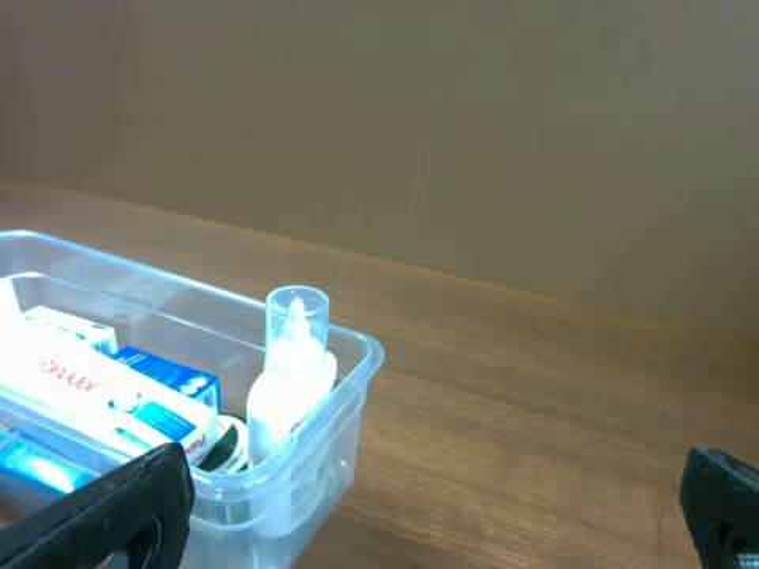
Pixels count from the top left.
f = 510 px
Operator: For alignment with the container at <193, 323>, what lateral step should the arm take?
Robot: Left by 0.180 m.
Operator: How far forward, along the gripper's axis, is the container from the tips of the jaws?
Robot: 0.238 m.
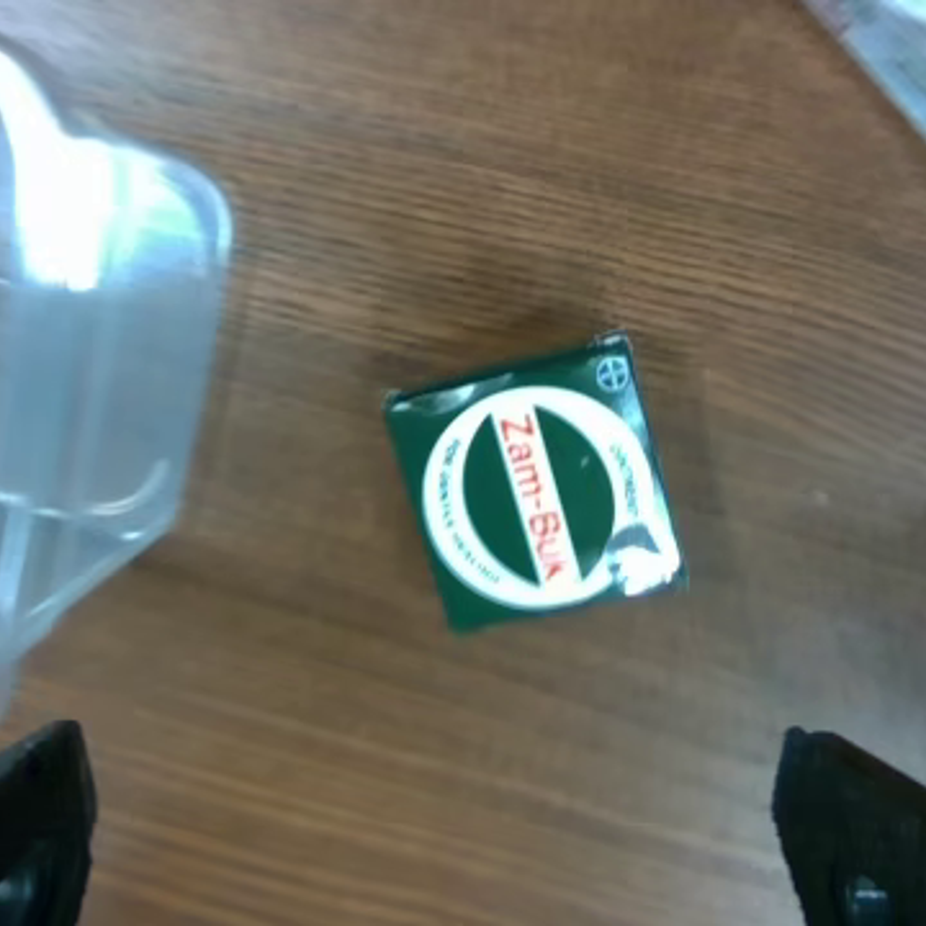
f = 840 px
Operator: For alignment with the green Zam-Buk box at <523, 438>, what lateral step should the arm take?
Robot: Right by 0.015 m.
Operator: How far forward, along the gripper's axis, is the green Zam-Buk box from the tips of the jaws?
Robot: 0.109 m.
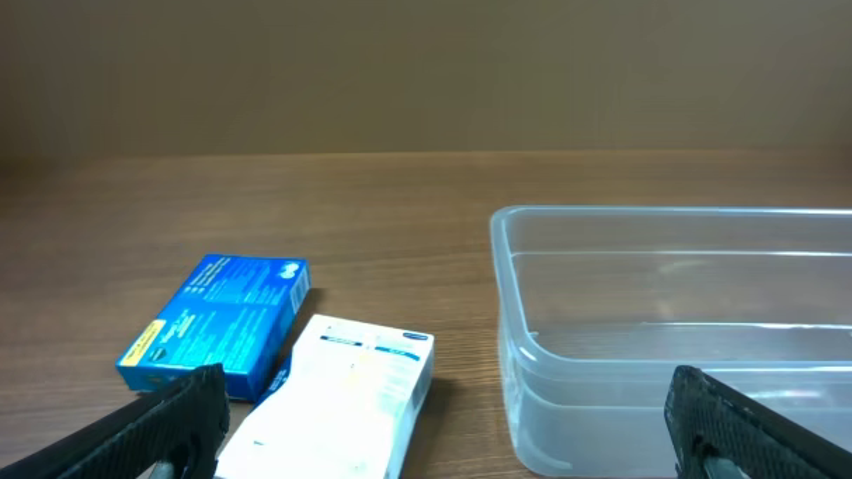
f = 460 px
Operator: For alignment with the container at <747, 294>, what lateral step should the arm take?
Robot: Right by 0.220 m.
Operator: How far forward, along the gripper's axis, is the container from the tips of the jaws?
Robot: 0.209 m.
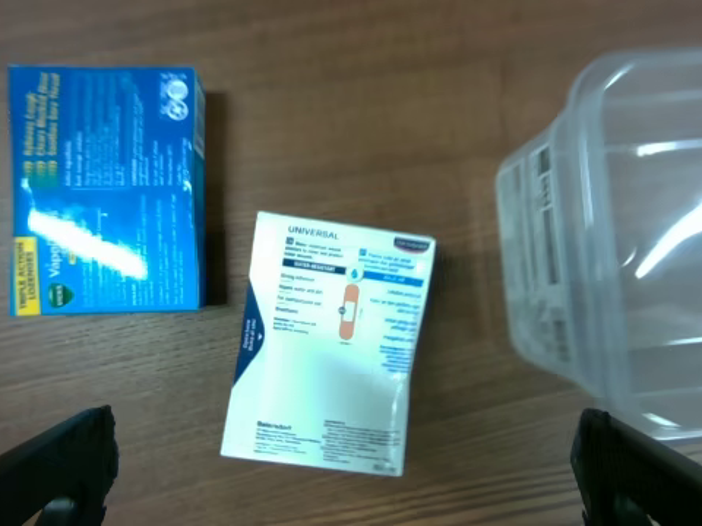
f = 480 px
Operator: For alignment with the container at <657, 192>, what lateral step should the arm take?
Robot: Right by 0.170 m.
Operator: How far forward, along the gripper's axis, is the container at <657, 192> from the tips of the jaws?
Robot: 0.180 m.
